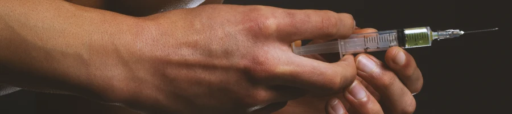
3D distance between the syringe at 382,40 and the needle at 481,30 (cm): 6
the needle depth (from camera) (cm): 48
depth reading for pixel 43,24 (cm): 42
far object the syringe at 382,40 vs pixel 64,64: syringe at 382,40
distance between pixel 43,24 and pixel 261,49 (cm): 11
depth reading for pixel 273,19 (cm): 42
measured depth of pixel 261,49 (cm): 42
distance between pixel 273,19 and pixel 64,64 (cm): 11
